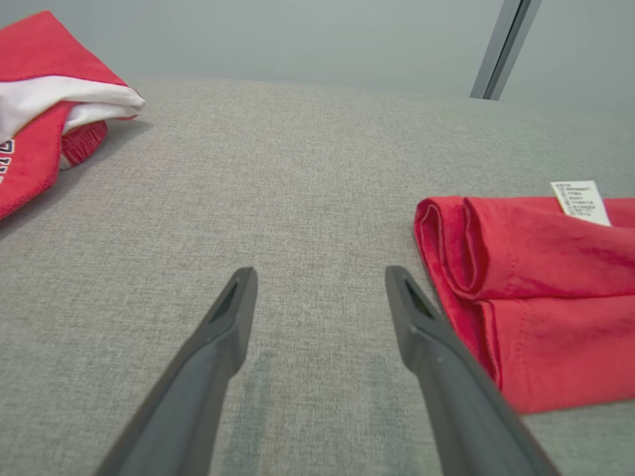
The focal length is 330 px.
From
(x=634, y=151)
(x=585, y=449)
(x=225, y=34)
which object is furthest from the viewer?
(x=225, y=34)

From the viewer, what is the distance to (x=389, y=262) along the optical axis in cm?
16.8

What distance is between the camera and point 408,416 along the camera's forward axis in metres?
0.12

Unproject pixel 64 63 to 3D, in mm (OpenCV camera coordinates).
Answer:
(-164, -113, 204)

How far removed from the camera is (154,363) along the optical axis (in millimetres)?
133

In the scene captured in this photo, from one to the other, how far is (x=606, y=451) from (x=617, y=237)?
0.09 metres

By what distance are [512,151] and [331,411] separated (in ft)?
0.79

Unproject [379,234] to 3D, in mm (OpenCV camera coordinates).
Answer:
(34, -2, 182)

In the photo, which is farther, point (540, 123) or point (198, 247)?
point (540, 123)

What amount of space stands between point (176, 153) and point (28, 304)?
12.7cm

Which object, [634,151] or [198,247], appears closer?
[198,247]

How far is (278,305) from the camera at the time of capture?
0.15 meters

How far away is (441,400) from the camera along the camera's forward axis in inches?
2.54

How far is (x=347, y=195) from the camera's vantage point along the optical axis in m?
0.20

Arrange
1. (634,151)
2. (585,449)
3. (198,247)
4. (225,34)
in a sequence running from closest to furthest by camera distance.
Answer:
(585,449), (198,247), (634,151), (225,34)

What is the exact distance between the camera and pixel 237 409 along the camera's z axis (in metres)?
0.12

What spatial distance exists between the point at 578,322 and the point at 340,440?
10.6 cm

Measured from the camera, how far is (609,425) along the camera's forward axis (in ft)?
0.41

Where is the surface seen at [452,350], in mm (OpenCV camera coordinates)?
(29, 25, 70)

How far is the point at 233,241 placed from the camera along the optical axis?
6.88 inches

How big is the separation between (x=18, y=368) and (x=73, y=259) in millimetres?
54

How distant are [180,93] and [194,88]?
21 millimetres

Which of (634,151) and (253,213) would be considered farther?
(634,151)
